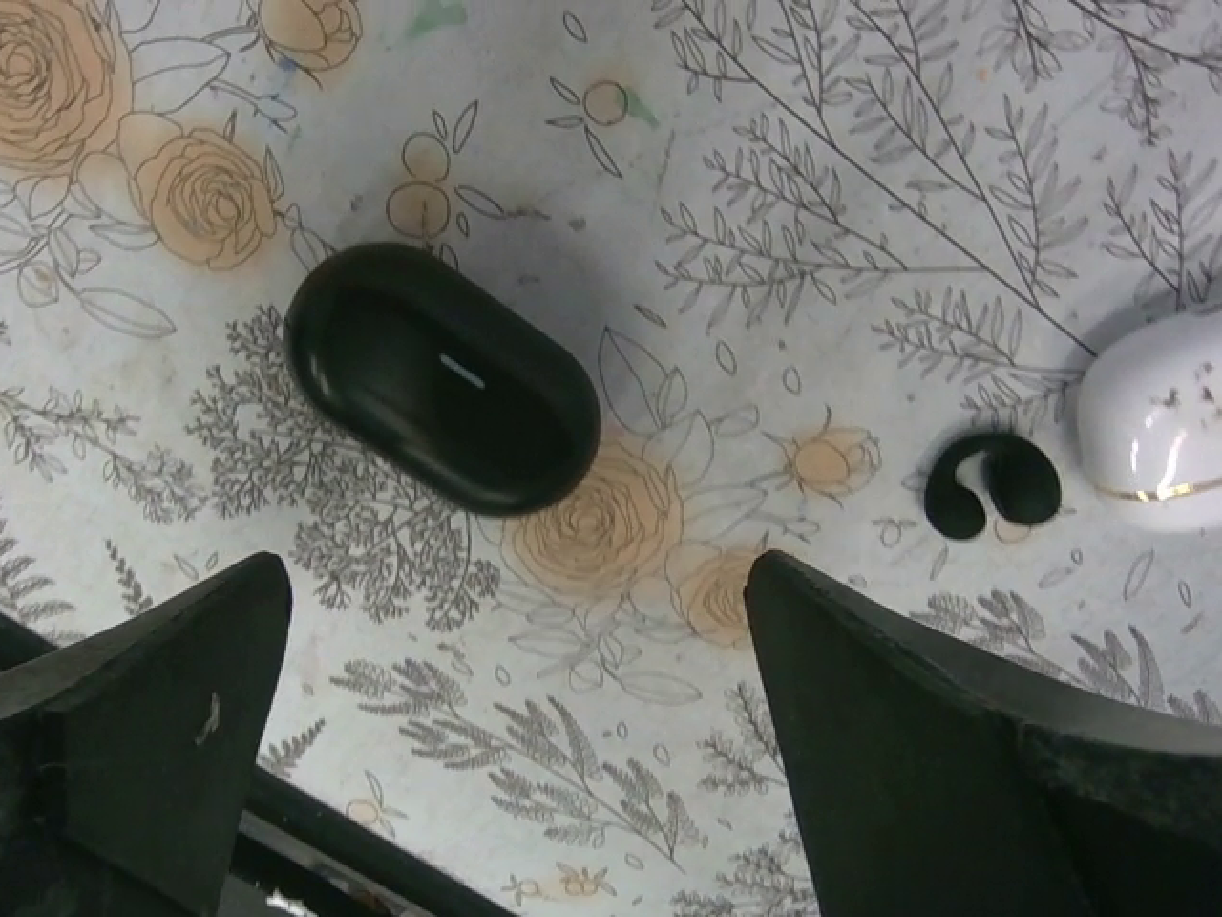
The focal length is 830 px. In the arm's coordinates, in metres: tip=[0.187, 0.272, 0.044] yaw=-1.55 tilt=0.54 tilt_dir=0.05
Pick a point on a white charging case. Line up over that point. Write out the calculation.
White charging case: pixel (1201, 392)
Spot straight below the gripper: (519, 522)
Error right in the picture ~ 0.130 m
Error up in the picture ~ 0.028 m
Picture right, in the arm's axes = (cos(yaw), sin(yaw)) = (cos(-1.55), sin(-1.55)) = (0.021, -1.000)
Picture up, in the arm's axes = (-sin(yaw), cos(yaw)) = (1.000, 0.021)
Move = error right * picture right + error up * picture up = 0.130 * (0.021, -1.000) + 0.028 * (1.000, 0.021) = (0.031, -0.129) m
New position = tip + move = (0.187, 0.272) + (0.031, -0.129) = (0.218, 0.143) m
Distance to move = sqrt(0.031**2 + (-0.129)**2) = 0.133 m
Lined up to begin with (within 0.02 m)? 0.133 >= 0.02, so no
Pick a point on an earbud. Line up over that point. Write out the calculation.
Earbud: pixel (1022, 476)
Spot straight below the gripper: (519, 522)
Error right in the picture ~ 0.107 m
Error up in the picture ~ 0.006 m
Picture right, in the arm's axes = (cos(yaw), sin(yaw)) = (cos(-1.55), sin(-1.55)) = (0.021, -1.000)
Picture up, in the arm's axes = (-sin(yaw), cos(yaw)) = (1.000, 0.021)
Move = error right * picture right + error up * picture up = 0.107 * (0.021, -1.000) + 0.006 * (1.000, 0.021) = (0.008, -0.107) m
New position = tip + move = (0.187, 0.272) + (0.008, -0.107) = (0.195, 0.165) m
Distance to move = sqrt(0.008**2 + (-0.107)**2) = 0.107 m
Lined up to begin with (within 0.02 m)? 0.107 >= 0.02, so no
